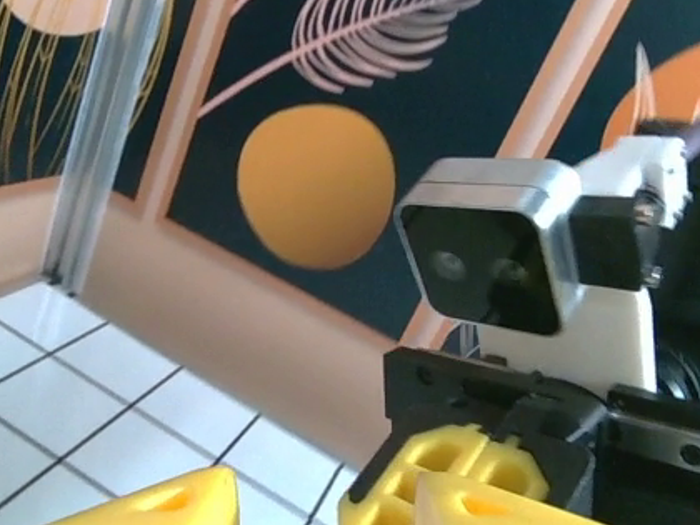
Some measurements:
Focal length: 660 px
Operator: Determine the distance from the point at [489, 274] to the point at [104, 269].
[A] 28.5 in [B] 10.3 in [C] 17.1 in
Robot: A
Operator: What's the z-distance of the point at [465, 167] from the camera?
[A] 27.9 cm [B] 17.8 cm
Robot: B
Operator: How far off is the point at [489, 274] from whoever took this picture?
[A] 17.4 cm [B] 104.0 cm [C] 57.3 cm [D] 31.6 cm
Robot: A
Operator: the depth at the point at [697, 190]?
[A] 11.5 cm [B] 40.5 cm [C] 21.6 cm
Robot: C
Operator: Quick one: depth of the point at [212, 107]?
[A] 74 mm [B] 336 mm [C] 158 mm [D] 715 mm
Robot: D
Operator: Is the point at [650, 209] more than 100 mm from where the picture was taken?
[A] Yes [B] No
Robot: A
